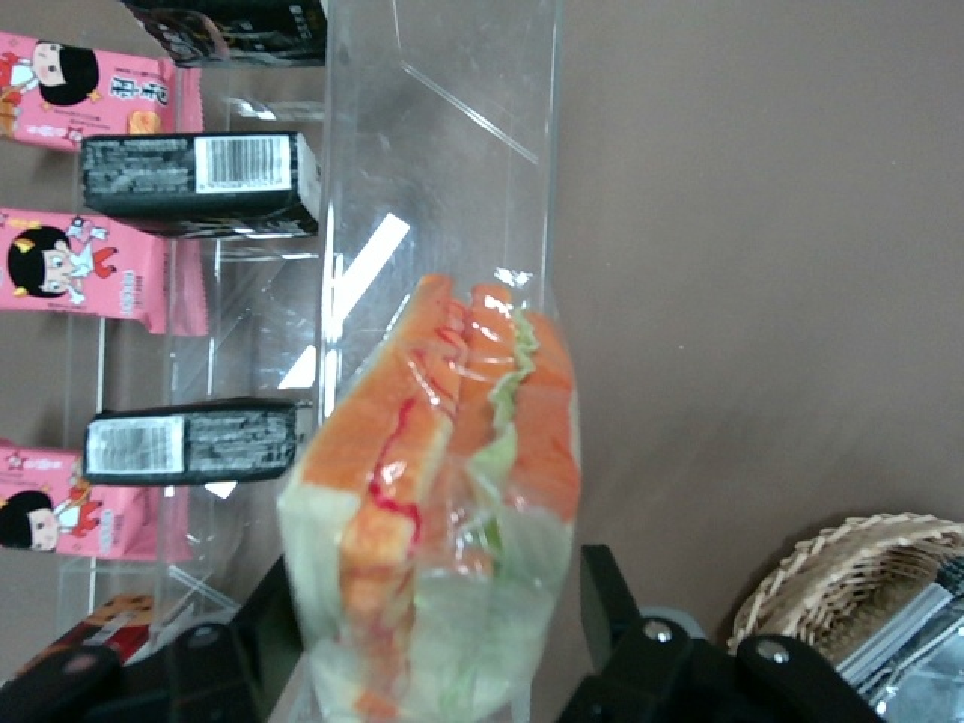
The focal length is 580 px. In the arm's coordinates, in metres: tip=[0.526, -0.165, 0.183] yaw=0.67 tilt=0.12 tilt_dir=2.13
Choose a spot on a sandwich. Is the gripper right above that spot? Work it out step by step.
Sandwich: at (439, 497)
Where the gripper would land: (452, 561)
Offset right in the picture ≈ 0.002 m
Offset up in the picture ≈ 0.032 m
Picture right, in the arm's axes = (cos(yaw), sin(yaw)) = (cos(0.67), sin(0.67)) = (0.784, 0.621)
Picture up, in the arm's axes = (-sin(yaw), cos(yaw)) = (-0.621, 0.784)
Move = offset right * picture right + offset up * picture up = 0.002 * (0.784, 0.621) + 0.032 * (-0.621, 0.784) = (-0.018, 0.026) m
New position = tip + move = (0.526, -0.165) + (-0.018, 0.026) = (0.508, -0.139) m
Distance to move = sqrt((-0.018)^2 + 0.026^2) = 0.032 m
Lined up (within 0.02 m)? 0.032 >= 0.02, so no
